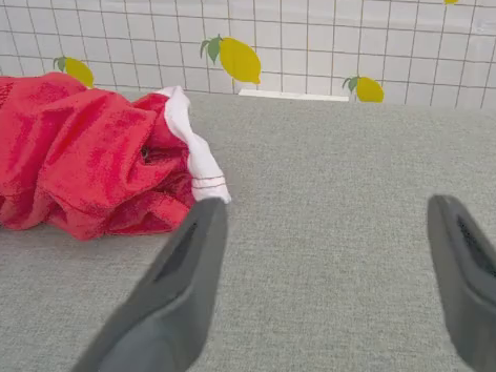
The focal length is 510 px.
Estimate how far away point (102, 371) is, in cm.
6.8
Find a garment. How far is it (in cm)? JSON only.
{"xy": [84, 160], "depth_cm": 28.1}
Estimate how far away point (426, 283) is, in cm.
27.9
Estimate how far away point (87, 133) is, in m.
0.288
